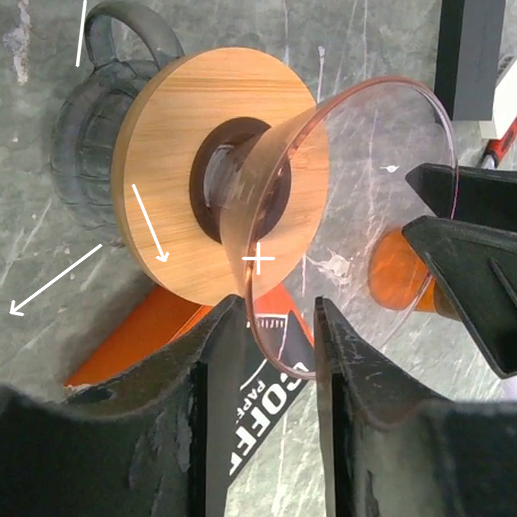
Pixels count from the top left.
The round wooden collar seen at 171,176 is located eighty-five millimetres from the end effector's fingertips.
